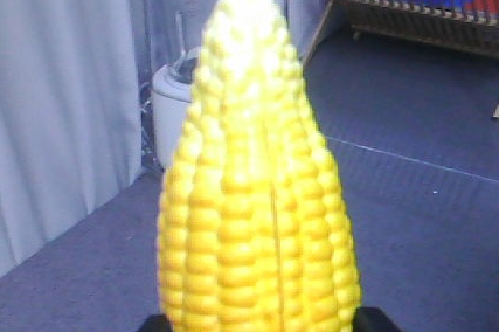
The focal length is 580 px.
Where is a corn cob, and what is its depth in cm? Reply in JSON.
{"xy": [257, 219], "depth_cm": 10.6}
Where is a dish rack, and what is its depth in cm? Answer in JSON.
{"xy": [432, 9], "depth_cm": 123.1}
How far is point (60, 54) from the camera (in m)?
0.71
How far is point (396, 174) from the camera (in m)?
0.96
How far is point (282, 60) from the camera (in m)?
0.11
